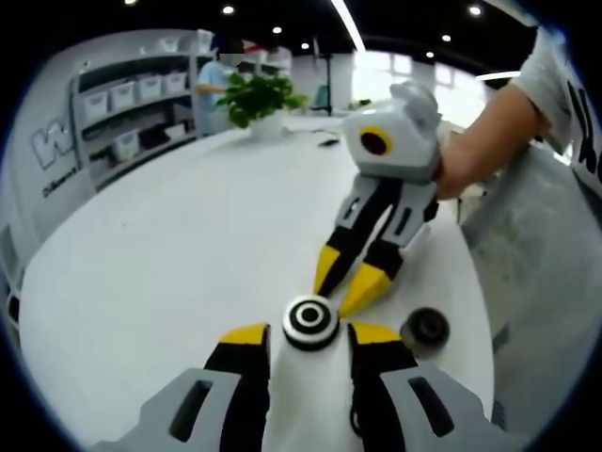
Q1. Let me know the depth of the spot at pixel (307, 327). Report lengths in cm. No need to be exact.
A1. 13 cm

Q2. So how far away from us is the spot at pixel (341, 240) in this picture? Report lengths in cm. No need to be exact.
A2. 17 cm

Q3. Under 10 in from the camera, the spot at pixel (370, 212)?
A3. Yep

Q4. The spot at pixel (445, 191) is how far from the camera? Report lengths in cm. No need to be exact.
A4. 17 cm

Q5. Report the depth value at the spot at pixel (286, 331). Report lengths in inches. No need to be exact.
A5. 5 in

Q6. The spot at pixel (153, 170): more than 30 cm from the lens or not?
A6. Yep

